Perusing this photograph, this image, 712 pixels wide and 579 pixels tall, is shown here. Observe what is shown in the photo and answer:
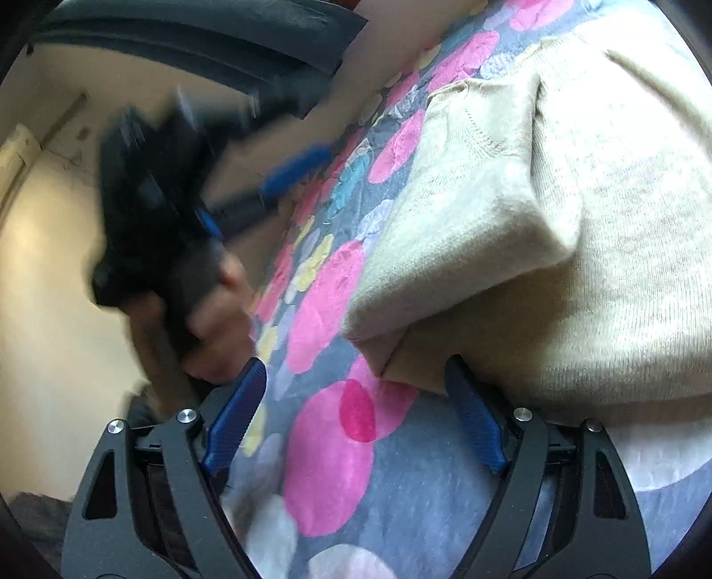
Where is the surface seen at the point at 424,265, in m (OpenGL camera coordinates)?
(0.024, 0.008, -0.096)

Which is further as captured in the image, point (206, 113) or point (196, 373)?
point (196, 373)

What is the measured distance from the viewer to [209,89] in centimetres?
72.1

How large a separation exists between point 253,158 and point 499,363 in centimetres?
127.5

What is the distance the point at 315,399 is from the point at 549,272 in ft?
0.678

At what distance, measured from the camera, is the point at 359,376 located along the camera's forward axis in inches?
7.36

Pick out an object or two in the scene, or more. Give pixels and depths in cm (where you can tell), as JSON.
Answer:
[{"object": "cream sweater", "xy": [556, 232]}, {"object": "spotted bedspread", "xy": [330, 463], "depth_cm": 16.2}]

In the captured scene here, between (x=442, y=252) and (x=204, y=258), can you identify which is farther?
(x=204, y=258)

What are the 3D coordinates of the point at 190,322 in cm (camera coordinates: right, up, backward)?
(-8.6, -1.7, -12.2)

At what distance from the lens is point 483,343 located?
10.4 cm

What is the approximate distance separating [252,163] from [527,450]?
1.341 m

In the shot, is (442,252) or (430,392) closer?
(442,252)

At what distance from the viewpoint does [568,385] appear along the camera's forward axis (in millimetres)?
66

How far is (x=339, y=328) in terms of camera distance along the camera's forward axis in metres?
0.255

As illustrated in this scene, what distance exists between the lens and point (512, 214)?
6.6cm

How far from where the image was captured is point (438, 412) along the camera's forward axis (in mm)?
118

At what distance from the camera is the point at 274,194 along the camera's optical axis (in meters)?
0.184

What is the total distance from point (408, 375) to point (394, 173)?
25.9 centimetres
